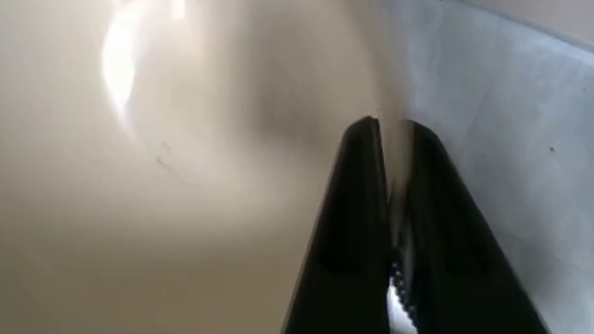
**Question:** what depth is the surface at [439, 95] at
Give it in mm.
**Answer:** roughly 634 mm

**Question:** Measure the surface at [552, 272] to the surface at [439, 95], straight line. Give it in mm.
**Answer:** roughly 290 mm

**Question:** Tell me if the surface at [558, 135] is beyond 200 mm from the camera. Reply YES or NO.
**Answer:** YES

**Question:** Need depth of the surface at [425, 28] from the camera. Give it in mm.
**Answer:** roughly 634 mm

